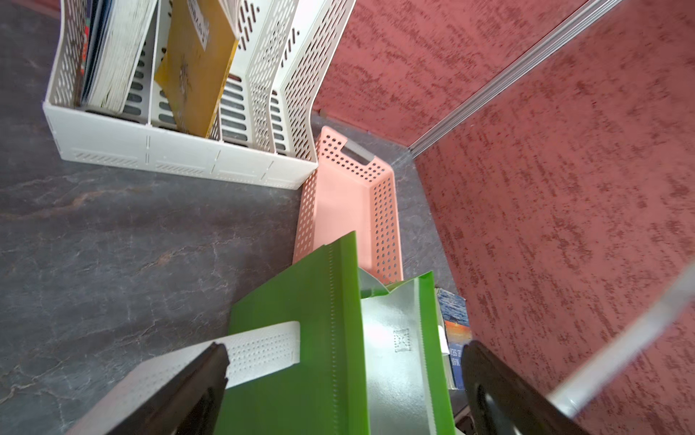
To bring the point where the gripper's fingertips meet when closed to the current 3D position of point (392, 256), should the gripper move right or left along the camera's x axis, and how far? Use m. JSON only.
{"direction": "right", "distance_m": 0.100}

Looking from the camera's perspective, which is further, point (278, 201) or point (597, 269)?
point (597, 269)

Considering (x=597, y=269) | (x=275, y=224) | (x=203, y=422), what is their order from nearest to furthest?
(x=203, y=422) < (x=275, y=224) < (x=597, y=269)

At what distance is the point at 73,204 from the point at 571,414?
72.4 centimetres

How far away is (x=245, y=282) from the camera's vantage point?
377 mm

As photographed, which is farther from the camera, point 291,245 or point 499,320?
point 499,320

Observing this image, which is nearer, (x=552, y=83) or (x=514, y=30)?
(x=514, y=30)

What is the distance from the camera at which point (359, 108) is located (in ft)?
2.329

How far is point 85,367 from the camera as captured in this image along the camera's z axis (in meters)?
0.251

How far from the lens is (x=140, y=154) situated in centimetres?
32.3

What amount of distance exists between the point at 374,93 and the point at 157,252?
600 mm

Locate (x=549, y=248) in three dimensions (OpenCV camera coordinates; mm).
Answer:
(527, 78, 626)

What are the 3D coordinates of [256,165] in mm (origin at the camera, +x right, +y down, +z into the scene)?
(-144, -78, 400)

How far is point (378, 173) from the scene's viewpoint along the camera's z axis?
0.614m

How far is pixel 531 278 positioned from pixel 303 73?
745 millimetres

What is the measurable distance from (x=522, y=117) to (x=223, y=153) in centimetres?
77.3

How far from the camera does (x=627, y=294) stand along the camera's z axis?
1.705 feet

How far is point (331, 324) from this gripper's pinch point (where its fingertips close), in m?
0.062

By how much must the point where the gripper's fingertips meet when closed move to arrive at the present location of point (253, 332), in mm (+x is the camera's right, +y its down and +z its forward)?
(-55, 16, 52)

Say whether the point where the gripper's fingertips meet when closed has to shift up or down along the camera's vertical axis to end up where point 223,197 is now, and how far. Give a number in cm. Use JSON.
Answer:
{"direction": "up", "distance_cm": 7.9}

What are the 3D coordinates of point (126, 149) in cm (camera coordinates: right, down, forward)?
(-27.7, -7.9, 31.0)

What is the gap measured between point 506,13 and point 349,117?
42.3 cm

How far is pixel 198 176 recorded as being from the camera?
0.390 meters

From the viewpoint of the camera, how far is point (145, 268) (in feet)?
1.016

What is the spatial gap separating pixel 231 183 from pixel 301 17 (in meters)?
0.322

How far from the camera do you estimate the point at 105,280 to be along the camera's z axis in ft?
0.933

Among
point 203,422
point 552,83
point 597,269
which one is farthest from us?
point 552,83
